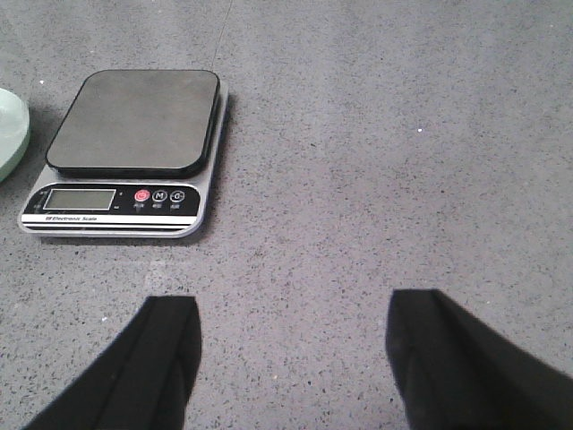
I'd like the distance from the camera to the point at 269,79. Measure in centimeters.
Maybe 50 centimeters.

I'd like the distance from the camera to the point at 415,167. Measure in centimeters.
Maybe 41 centimeters.

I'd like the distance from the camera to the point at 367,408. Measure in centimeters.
Maybe 27 centimeters.

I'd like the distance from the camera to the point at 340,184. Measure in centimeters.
Maybe 39 centimeters.

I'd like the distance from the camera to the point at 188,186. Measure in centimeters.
Maybe 37 centimeters.

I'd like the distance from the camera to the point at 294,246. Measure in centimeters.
Maybe 35 centimeters.

